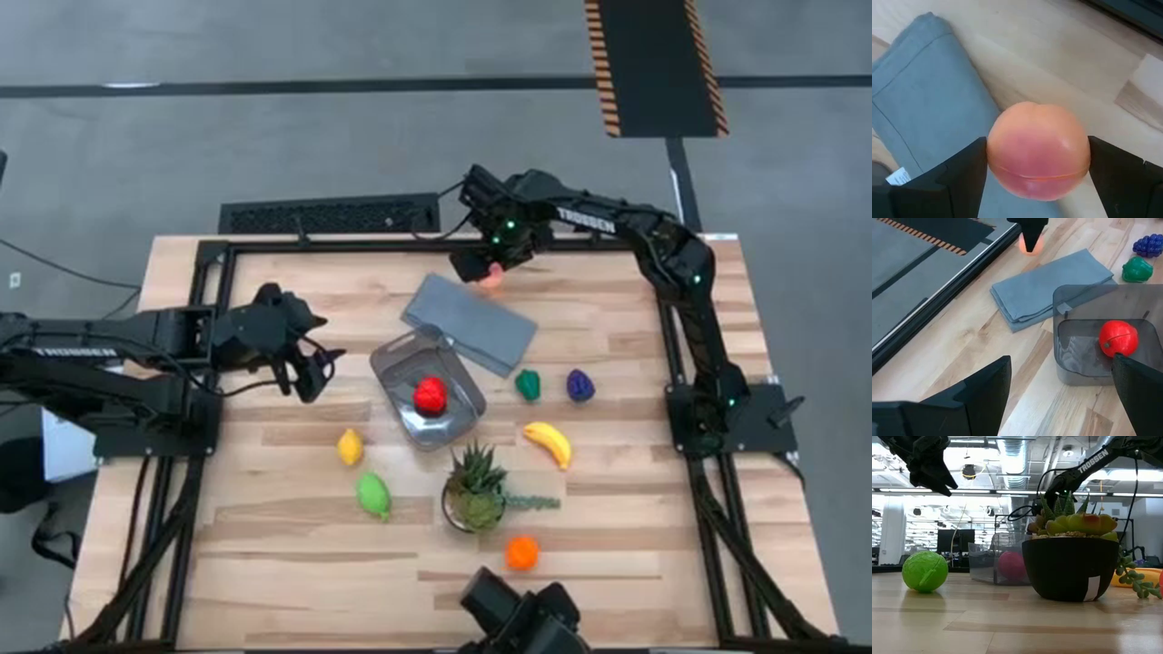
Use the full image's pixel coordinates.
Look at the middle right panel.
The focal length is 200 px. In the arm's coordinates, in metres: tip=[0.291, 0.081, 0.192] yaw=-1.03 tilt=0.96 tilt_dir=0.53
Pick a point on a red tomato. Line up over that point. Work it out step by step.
Red tomato: pixel (1117, 338)
Spot straight below the gripper: (1048, 425)
Gap right in the image ~ 0.102 m
Gap up in the image ~ 0.107 m
Image right, in the arm's axes = (cos(yaw), sin(yaw)) = (cos(-1.03), sin(-1.03)) = (0.515, -0.857)
Image up, in the arm's axes = (-sin(yaw), cos(yaw)) = (0.857, 0.515)
Move = gap right * image right + gap up * image up = 0.102 * (0.515, -0.857) + 0.107 * (0.857, 0.515) = (0.144, -0.032) m
Target = tip + move = (0.291, 0.081) + (0.144, -0.032) = (0.435, 0.049) m
Length of the move = sqrt(0.144**2 + (-0.032)**2) = 0.148 m
Lined up already (within 0.02 m)? 0.148 >= 0.02, so no
